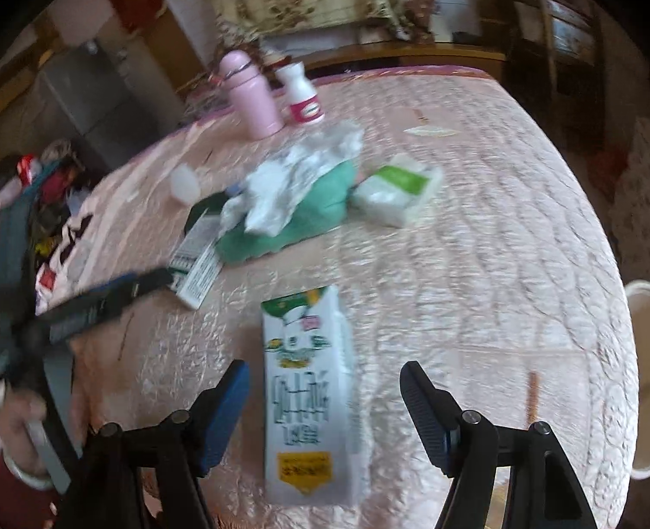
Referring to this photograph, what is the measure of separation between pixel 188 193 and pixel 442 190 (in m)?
0.328

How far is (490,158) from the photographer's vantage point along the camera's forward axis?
0.235 metres

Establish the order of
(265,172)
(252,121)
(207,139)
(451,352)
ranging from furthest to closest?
1. (207,139)
2. (252,121)
3. (265,172)
4. (451,352)

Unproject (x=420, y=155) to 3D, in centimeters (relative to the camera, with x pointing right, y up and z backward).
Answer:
(10.6, 12.4, -26.5)

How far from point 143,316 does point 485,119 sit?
513mm

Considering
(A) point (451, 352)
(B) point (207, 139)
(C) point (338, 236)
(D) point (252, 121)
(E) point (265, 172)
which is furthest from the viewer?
(B) point (207, 139)

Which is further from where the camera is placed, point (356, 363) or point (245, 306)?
point (245, 306)

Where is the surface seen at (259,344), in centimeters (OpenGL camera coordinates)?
(-4.8, -5.8, -18.4)

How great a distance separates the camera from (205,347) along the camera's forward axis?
196 millimetres

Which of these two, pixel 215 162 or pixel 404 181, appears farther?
pixel 215 162

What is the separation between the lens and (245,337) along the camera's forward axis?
19.1 centimetres

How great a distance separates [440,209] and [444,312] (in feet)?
0.316

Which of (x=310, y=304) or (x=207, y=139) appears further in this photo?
(x=207, y=139)

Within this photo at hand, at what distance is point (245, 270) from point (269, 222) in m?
0.072

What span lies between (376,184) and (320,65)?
135.1 cm

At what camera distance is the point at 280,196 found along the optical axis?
18.9cm

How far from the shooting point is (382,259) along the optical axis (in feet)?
0.647

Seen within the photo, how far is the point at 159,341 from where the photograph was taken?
0.707 feet

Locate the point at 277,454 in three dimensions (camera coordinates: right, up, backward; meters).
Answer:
(-0.028, -0.112, -0.126)

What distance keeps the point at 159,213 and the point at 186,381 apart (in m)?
0.324

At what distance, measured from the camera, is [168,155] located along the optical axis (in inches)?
23.59

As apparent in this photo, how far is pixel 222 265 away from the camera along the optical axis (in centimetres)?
24.4

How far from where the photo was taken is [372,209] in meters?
0.209
